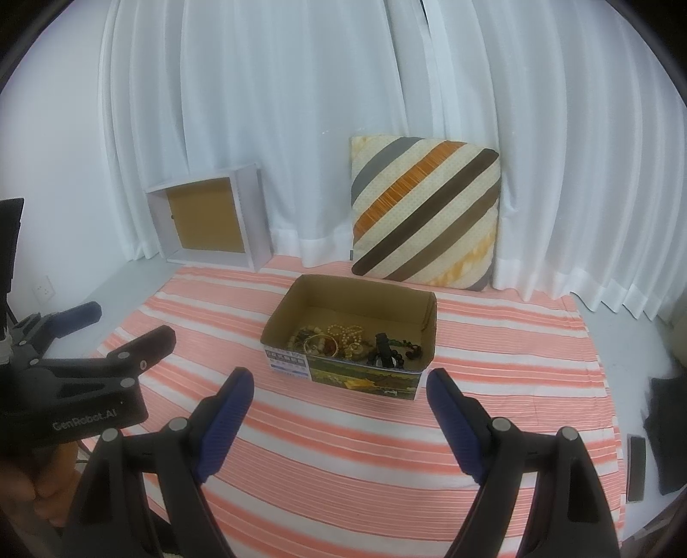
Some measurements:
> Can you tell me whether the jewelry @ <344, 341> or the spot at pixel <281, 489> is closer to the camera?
The spot at pixel <281, 489>.
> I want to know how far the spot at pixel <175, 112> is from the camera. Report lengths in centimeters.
Roughly 58.3 centimeters.
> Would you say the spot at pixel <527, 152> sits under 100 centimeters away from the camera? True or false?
True.
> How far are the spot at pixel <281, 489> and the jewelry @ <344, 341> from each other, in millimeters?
Roughly 300 millimeters.
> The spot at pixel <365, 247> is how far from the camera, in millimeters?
Roughly 677 millimeters.
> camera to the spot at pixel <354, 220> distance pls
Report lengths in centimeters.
Roughly 67.1 centimeters.
